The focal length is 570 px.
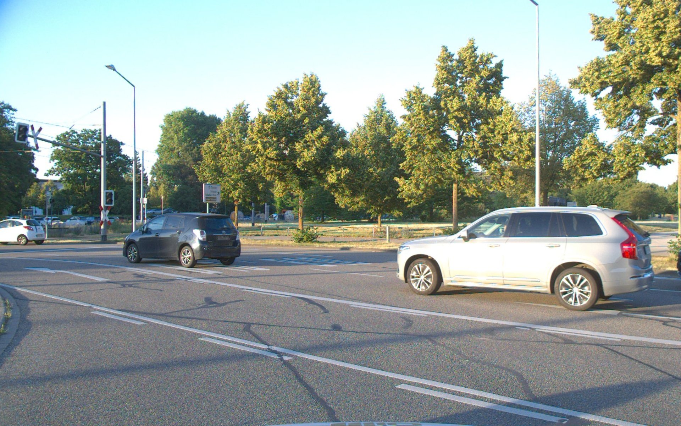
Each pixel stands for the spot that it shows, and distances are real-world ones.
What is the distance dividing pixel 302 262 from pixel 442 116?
9925mm

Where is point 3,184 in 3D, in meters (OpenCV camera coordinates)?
(-33.78, -2.35, 56.42)

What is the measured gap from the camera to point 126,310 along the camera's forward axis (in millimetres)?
9284

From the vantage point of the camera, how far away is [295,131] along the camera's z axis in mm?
34838

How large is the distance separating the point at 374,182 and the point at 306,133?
8966 mm

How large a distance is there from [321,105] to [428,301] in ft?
80.4

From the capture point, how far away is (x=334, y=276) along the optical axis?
49.5 feet

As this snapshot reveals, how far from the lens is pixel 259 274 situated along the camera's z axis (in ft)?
50.2

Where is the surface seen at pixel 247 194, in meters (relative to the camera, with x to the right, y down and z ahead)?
(-7.69, -1.16, 44.52)

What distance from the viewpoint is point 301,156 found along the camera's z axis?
3154 cm

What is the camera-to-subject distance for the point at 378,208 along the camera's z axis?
128ft

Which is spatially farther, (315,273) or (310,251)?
(310,251)

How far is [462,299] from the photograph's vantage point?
11.0m

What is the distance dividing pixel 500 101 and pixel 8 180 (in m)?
50.6

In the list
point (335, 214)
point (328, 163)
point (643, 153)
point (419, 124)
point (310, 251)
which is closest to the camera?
point (643, 153)

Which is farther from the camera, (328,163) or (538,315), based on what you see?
(328,163)

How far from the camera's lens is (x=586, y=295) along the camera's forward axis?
9790 millimetres

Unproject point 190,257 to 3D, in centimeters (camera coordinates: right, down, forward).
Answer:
(-470, 139, 1728)

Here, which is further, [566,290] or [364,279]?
[364,279]

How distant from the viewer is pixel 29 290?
38.0ft

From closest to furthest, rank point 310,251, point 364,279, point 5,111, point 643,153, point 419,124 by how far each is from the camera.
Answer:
1. point 364,279
2. point 643,153
3. point 419,124
4. point 310,251
5. point 5,111

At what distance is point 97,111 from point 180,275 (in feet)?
86.9

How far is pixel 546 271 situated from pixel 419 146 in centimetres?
1694
